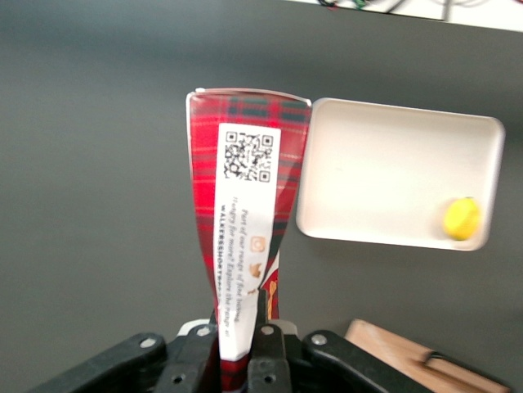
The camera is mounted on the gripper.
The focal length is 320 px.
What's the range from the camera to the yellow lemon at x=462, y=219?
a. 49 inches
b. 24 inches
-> b. 24 inches
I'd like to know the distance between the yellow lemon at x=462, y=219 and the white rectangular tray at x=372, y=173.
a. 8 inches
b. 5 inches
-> a. 8 inches
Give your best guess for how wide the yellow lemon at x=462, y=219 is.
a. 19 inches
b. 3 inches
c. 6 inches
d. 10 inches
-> b. 3 inches
